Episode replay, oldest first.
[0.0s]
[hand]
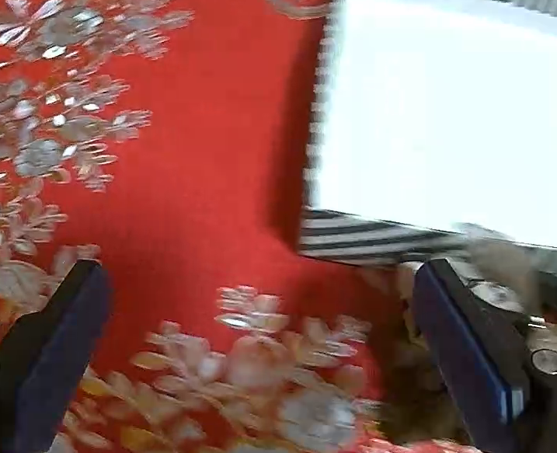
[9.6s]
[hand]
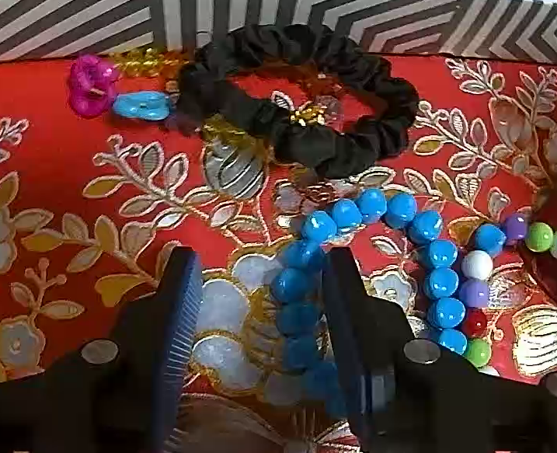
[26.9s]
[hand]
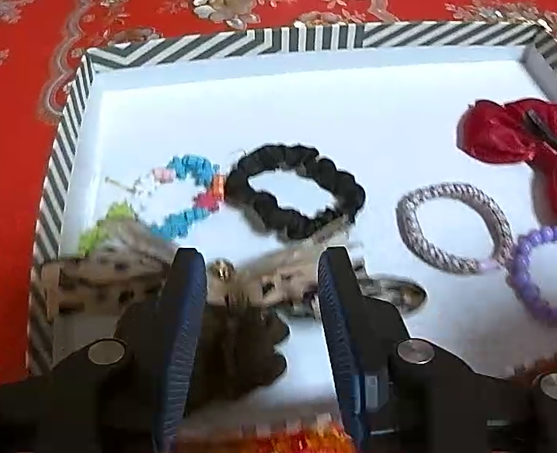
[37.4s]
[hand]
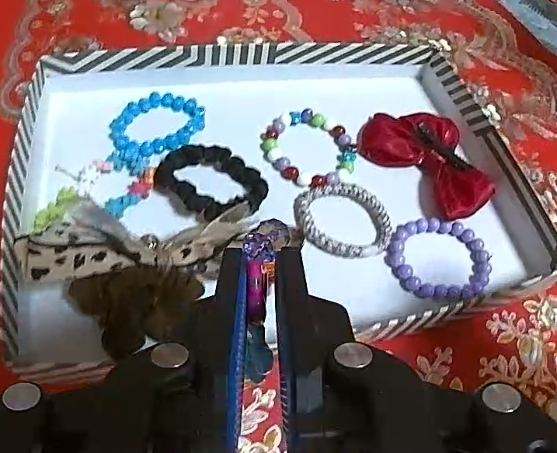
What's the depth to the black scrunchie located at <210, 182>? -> Around 30.7 cm.
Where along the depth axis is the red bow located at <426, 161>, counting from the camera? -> About 33.7 cm.
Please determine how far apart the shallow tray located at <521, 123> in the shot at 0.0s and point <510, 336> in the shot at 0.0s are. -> Looks like 21.4 cm.
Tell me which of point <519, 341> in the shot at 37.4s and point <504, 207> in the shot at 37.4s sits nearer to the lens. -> Going with point <519, 341> in the shot at 37.4s.
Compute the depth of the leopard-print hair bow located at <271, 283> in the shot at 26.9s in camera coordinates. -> 19.2 cm.
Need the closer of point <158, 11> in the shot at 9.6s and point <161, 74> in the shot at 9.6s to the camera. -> Point <158, 11> in the shot at 9.6s is the nearer one.
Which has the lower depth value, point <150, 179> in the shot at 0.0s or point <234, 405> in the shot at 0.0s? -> point <234, 405> in the shot at 0.0s
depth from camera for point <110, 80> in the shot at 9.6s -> Depth: 13.9 cm.
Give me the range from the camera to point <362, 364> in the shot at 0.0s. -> Roughly 18.1 cm from the viewpoint.
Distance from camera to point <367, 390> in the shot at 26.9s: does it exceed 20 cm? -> No
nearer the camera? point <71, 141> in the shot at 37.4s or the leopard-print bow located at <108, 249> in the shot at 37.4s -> That's the leopard-print bow located at <108, 249> in the shot at 37.4s.
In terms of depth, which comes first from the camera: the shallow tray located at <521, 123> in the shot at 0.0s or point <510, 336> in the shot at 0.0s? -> Point <510, 336> in the shot at 0.0s is closer to the camera.
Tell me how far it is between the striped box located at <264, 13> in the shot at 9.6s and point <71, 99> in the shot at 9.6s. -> Straight line: 6.9 cm.
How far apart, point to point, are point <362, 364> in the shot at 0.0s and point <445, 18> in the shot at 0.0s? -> ~25.3 cm
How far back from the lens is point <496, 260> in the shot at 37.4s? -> I'd say 30.8 cm.
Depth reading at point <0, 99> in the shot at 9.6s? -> Estimated at 14.3 cm.
